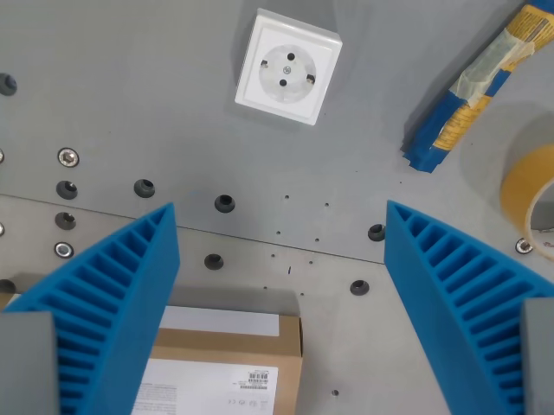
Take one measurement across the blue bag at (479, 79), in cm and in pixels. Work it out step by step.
Physical size ≈ 2.9 cm
Edge pixels: (466, 68), (495, 94)
Apparent size = √((495 − 466)² + (94 − 68)²) = 39 px
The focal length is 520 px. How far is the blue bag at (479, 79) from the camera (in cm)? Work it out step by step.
Distance = focal length × physical size ÷ apparent size = 520 × 2.9 ÷ 39 = 38.7 cm
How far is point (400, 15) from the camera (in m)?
0.396
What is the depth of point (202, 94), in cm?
42.2
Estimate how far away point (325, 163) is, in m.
0.448
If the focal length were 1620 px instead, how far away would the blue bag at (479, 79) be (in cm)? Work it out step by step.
Distance = focal length × physical size ÷ apparent size = 1620 × 2.9 ÷ 39 = 120.5 cm
